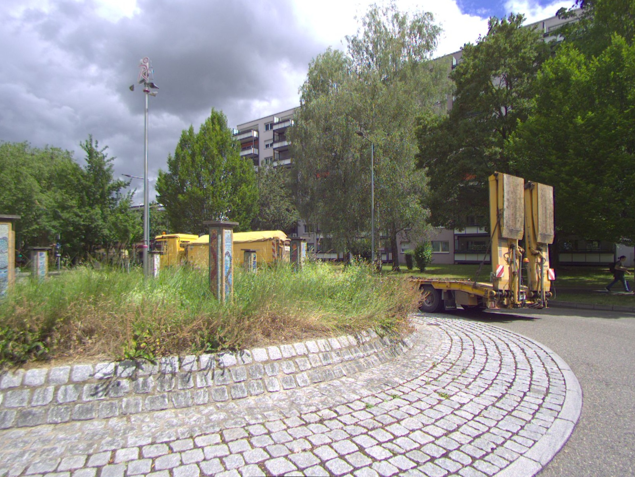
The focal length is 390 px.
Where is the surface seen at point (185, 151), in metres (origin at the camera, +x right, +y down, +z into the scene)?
(-8.00, -5.06, 23.26)

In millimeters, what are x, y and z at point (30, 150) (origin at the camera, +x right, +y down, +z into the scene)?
(-50939, -14911, 66697)

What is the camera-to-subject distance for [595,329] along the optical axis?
8.59 metres

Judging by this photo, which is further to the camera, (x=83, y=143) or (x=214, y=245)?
(x=83, y=143)

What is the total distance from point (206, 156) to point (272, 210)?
29426mm

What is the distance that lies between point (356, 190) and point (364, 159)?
1941 millimetres

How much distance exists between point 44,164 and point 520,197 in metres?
71.2

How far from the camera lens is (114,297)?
3.77 m

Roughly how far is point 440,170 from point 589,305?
915cm

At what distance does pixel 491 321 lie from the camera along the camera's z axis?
8.95 metres

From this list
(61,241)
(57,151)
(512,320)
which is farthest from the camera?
(57,151)

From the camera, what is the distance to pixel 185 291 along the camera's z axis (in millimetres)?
4900

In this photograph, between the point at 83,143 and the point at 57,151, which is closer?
the point at 83,143

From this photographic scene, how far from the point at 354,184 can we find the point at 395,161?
357 cm

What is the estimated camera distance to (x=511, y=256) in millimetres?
9759

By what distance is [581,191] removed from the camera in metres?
13.2

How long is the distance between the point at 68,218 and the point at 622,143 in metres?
44.4

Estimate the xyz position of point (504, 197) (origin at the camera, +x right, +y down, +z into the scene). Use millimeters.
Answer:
(4457, -942, 9625)

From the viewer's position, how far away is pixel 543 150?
14735 millimetres

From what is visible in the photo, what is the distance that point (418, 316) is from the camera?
9.51m

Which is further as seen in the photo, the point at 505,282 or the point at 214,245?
the point at 505,282

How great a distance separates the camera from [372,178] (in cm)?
2466

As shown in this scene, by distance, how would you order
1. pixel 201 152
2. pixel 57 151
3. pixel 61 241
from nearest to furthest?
pixel 201 152, pixel 61 241, pixel 57 151
